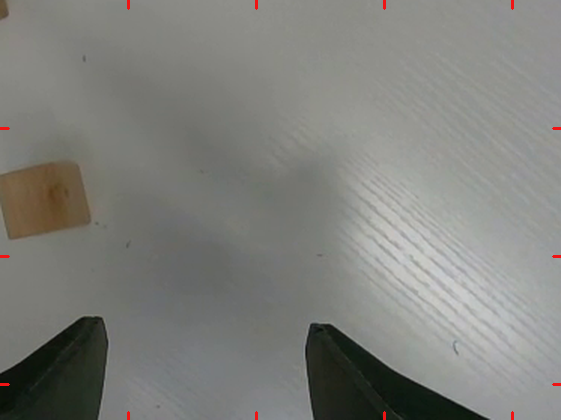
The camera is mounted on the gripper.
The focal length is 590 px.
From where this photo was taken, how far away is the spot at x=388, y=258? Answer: 27.5 centimeters
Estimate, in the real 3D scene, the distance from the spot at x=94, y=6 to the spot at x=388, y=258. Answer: 18.0 centimeters
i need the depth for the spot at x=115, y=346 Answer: 28.2 centimeters
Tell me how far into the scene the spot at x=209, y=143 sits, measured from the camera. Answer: 27.6 centimeters
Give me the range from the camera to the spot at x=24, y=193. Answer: 25.1 centimeters
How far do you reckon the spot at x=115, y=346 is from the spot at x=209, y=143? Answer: 11.0 centimeters
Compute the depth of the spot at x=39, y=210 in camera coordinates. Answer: 25.1 centimeters
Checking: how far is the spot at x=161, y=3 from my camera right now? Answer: 27.4 centimeters
